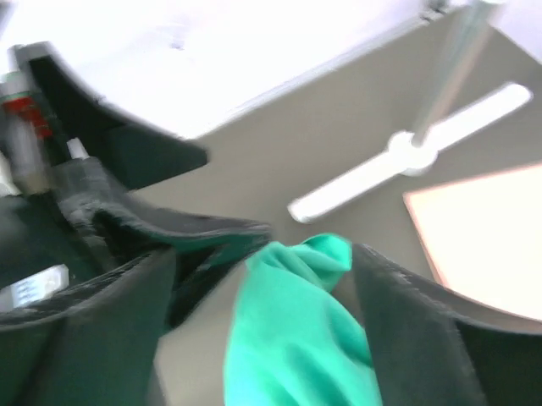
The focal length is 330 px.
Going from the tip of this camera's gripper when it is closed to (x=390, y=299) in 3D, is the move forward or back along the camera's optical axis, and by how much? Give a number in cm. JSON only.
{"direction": "back", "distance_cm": 4.5}

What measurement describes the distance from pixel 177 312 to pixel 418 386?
0.12 meters

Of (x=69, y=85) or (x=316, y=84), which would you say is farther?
(x=316, y=84)

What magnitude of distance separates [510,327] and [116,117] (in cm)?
20.7

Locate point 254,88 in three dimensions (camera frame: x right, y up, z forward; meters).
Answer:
(-0.030, 0.217, 0.613)

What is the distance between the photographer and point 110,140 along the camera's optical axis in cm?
20.4

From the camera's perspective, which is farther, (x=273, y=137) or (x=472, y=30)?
(x=273, y=137)

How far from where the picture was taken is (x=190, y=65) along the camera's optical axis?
0.52 meters

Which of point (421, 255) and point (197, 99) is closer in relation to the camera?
point (421, 255)

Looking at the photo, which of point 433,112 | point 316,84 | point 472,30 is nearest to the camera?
point 472,30

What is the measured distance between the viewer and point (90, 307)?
7.8 centimetres

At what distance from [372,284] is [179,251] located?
0.08m

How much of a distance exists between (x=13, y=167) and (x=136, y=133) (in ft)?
0.34

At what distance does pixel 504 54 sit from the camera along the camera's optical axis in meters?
0.52

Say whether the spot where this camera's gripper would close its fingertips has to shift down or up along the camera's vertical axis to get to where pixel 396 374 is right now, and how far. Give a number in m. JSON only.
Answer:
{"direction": "down", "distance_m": 0.031}

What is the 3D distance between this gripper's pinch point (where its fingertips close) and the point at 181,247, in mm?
35

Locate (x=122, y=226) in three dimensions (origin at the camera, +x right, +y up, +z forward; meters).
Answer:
(-0.050, -0.007, 0.112)

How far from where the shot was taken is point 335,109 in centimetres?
53.0

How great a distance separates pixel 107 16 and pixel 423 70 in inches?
18.52

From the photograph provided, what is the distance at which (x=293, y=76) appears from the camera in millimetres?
621

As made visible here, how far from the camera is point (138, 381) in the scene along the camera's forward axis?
107 mm

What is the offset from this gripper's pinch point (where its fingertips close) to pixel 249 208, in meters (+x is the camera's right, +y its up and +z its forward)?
(-0.028, 0.016, 0.335)

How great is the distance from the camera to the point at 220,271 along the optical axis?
175 mm

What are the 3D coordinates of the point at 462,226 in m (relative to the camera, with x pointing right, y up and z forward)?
(0.243, -0.026, 0.416)

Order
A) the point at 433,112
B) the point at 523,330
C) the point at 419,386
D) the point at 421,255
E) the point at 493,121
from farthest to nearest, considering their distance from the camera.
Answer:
1. the point at 493,121
2. the point at 421,255
3. the point at 433,112
4. the point at 419,386
5. the point at 523,330

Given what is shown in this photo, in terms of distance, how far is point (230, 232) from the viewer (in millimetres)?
162

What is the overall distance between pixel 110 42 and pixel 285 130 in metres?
0.27
